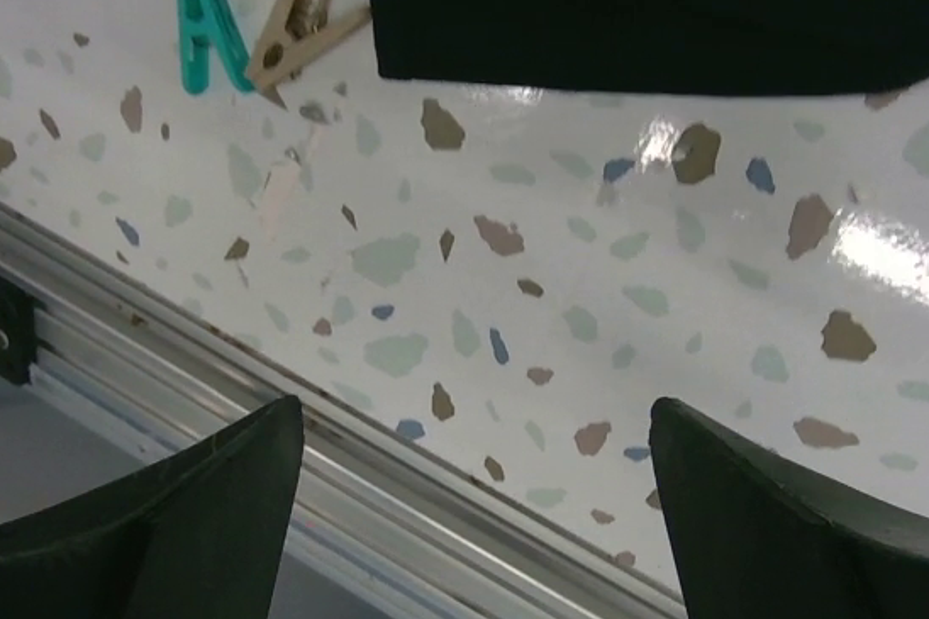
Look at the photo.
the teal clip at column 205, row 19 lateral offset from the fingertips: left by 0.099 meters
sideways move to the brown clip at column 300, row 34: left by 0.062 meters
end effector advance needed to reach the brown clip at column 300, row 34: 0.145 meters
